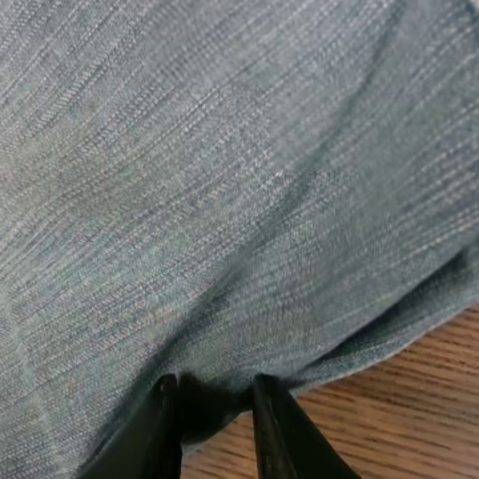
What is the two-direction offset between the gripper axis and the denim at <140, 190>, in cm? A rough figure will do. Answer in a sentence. To center the denim at <140, 190> on the tool axis, the gripper moves 2 centimeters to the left and 4 centimeters up.
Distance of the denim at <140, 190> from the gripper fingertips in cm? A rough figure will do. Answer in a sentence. The separation between the fingertips and the denim at <140, 190> measures 5 centimeters.
